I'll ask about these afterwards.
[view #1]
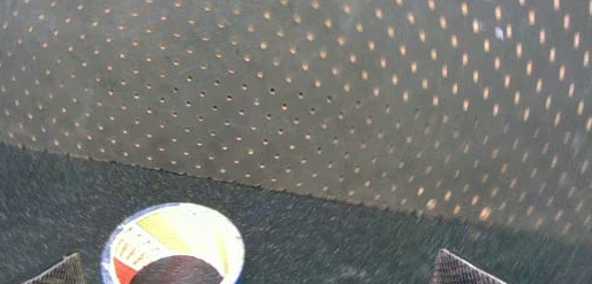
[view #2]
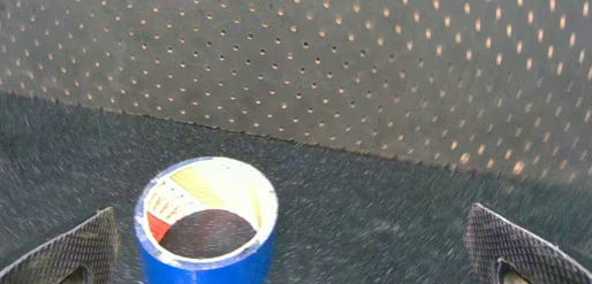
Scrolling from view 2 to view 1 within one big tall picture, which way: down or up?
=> up
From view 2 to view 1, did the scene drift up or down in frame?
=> down
